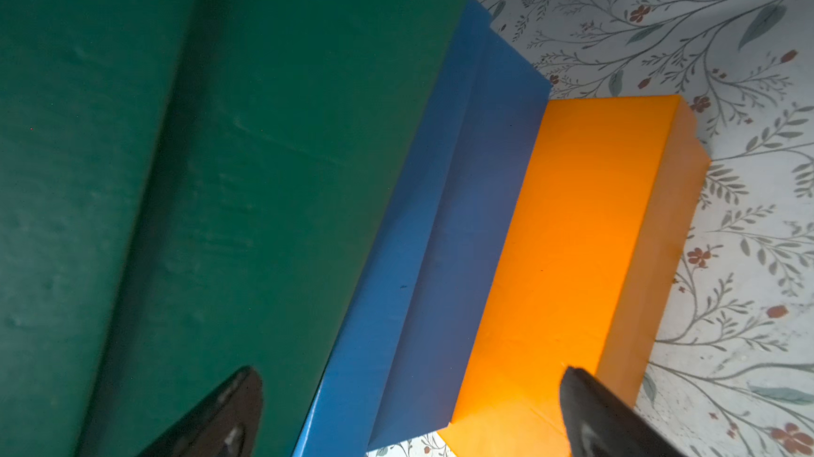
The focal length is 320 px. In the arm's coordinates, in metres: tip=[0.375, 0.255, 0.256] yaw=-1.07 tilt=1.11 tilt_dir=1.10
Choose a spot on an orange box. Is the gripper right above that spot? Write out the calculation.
Orange box: pixel (617, 165)
Where the gripper would land: (625, 361)
Error right in the picture ≈ 0.035 m, after correcting for the viewing angle (in raw pixels, the point is left of the landing spot)
Error up in the picture ≈ 0.101 m
Picture right, in the arm's axes = (cos(yaw), sin(yaw)) = (cos(-1.07), sin(-1.07)) = (0.480, -0.877)
Picture up, in the arm's axes = (-sin(yaw), cos(yaw)) = (0.877, 0.480)
Move = error right × picture right + error up × picture up = 0.035 × (0.480, -0.877) + 0.101 × (0.877, 0.480) = (0.105, 0.018) m
Goal = tip + move = (0.375, 0.255) + (0.105, 0.018) = (0.480, 0.273) m
Distance to move = √(0.105² + 0.018²) = 0.107 m
Lined up (within 0.02 m)? 0.107 ≥ 0.02, so no
